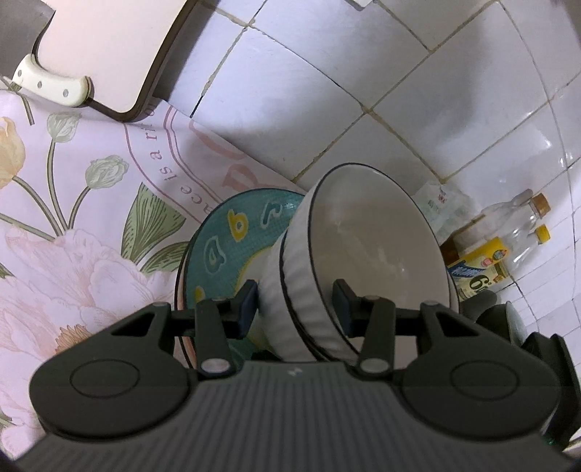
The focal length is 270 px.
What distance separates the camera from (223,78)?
0.785 ft

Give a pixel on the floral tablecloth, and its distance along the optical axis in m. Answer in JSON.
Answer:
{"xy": [72, 253], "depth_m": 0.135}

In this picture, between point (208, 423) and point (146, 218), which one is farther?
point (146, 218)

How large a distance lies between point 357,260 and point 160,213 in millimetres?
153

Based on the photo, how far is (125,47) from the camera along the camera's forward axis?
0.161m

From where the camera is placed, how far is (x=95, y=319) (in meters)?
0.127

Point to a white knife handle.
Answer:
(54, 85)

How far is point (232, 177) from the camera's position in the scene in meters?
0.265

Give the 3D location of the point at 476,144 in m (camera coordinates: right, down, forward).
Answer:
(0.224, -0.098, 0.266)

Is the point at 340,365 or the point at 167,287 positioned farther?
the point at 167,287

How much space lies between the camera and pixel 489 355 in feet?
0.176

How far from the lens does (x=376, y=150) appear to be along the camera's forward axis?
293 mm

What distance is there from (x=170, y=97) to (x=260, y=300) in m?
0.246

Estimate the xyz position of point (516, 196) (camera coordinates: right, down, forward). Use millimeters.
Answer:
(344, -43, 311)

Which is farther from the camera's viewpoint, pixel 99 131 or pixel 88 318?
pixel 99 131

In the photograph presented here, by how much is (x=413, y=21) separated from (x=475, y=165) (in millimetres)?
199

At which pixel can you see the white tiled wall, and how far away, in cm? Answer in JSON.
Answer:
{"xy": [326, 91], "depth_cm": 24.6}

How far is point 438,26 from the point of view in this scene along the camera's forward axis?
0.176m

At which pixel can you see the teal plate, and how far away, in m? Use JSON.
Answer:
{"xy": [224, 232], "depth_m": 0.179}

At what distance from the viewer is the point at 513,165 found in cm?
27.5

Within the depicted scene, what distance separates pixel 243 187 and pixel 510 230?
1.227 ft

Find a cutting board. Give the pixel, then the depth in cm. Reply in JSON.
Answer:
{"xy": [109, 47], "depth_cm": 15.7}
